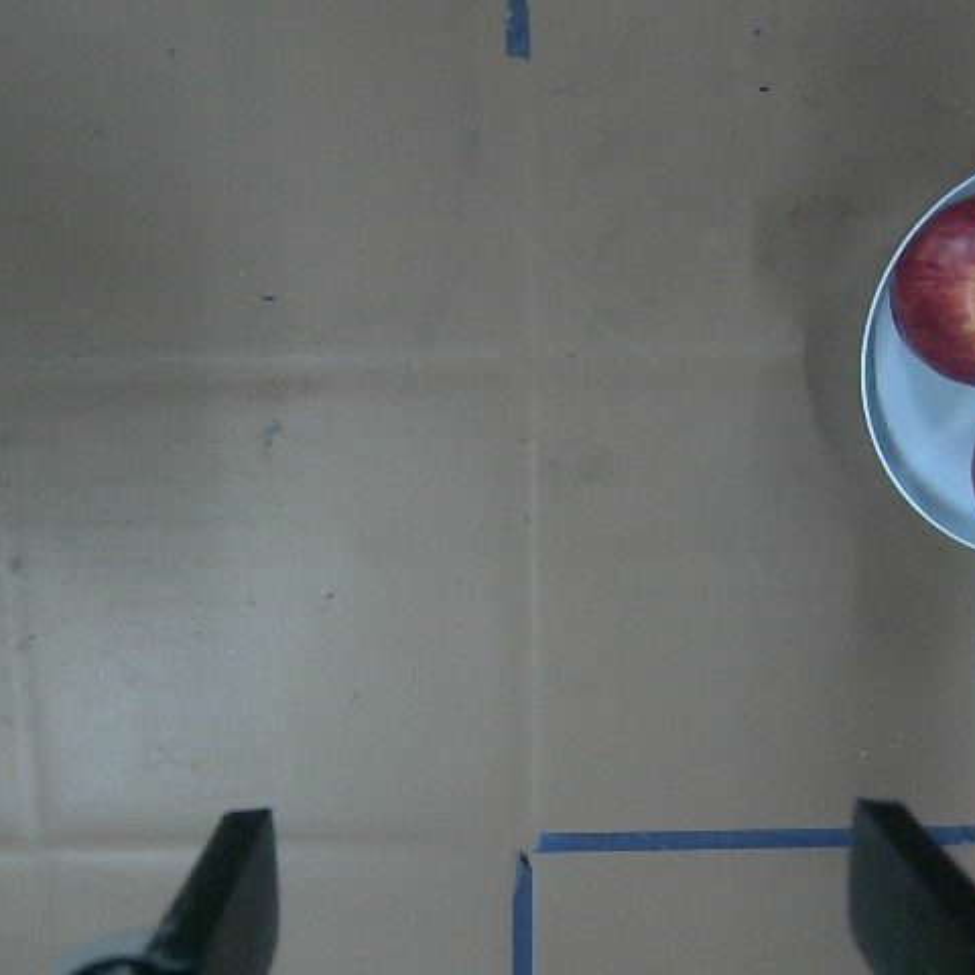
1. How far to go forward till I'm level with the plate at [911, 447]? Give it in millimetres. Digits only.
283
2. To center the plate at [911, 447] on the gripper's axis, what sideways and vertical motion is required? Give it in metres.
0.181 right and 0.049 up
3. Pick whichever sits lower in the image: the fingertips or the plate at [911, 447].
the fingertips
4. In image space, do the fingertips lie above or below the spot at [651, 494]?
below
